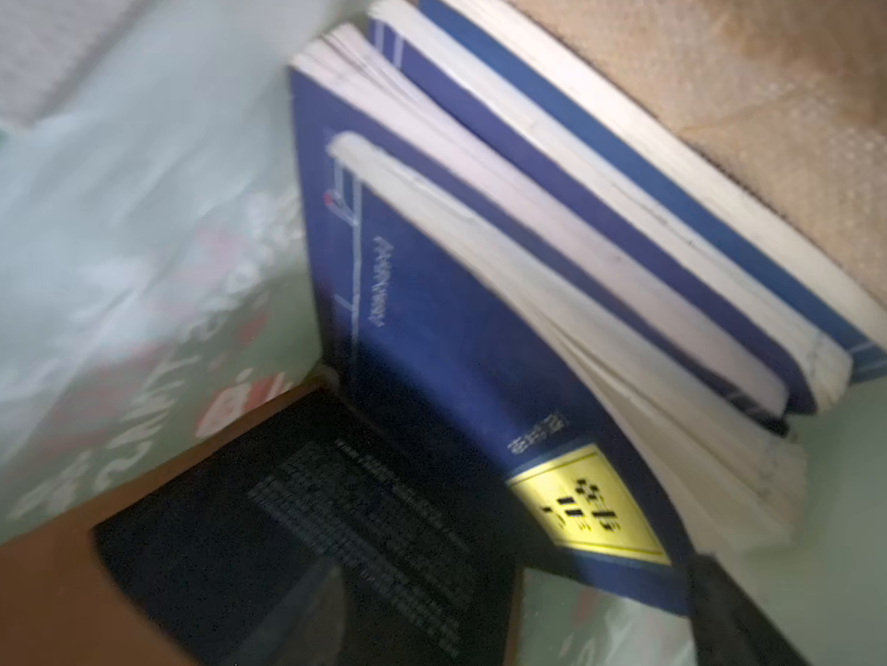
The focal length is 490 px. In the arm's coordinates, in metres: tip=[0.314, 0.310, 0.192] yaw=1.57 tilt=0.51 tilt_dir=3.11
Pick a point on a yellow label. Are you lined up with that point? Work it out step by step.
Yellow label: at (574, 490)
Going straight down, the gripper lands at: (518, 477)
Offset right in the image ~ 0.016 m
Offset up in the image ~ 0.002 m
Image right, in the arm's axes = (cos(yaw), sin(yaw)) = (cos(1.57), sin(1.57)) = (0.001, 1.000)
Image up, in the arm's axes = (-sin(yaw), cos(yaw)) = (-1.000, 0.001)
Move = offset right * image right + offset up * image up = 0.016 * (0.001, 1.000) + 0.002 * (-1.000, 0.001) = (-0.002, 0.016) m
New position = tip + move = (0.314, 0.310) + (-0.002, 0.016) = (0.312, 0.326) m
Length of the move = sqrt((-0.002)**2 + 0.016**2) = 0.016 m
Lined up (within 0.02 m)? 0.016 < 0.02, so yes
